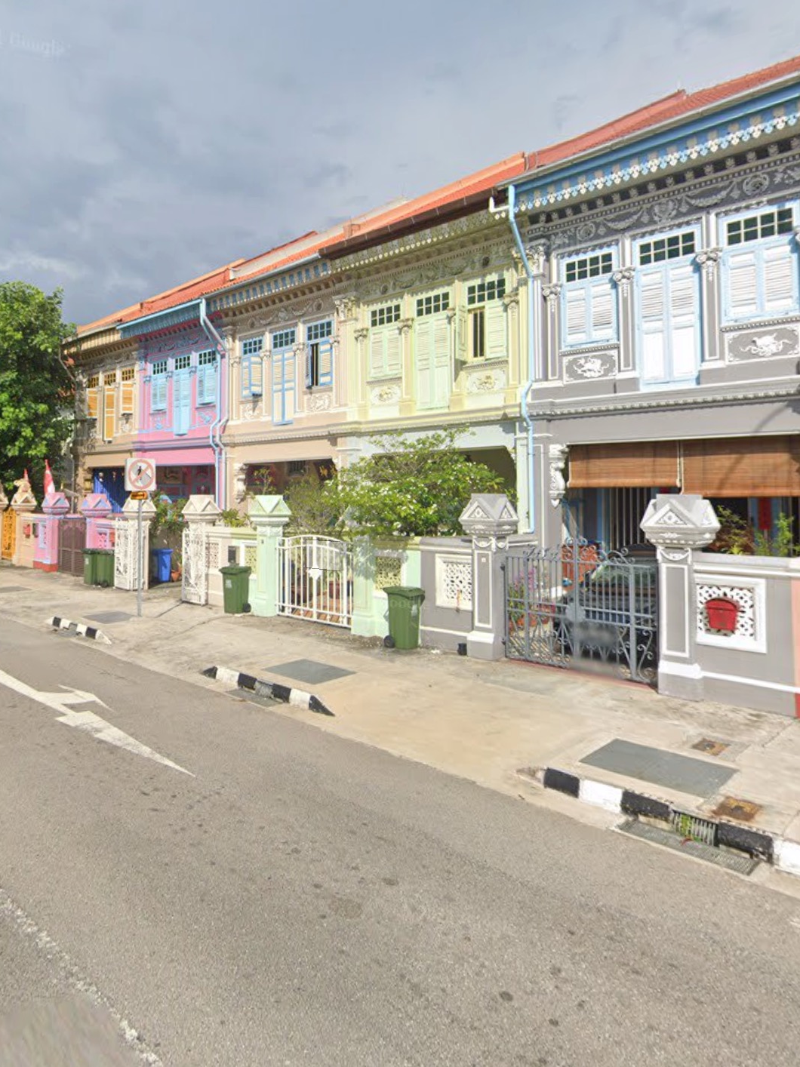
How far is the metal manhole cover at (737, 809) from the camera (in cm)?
467.2
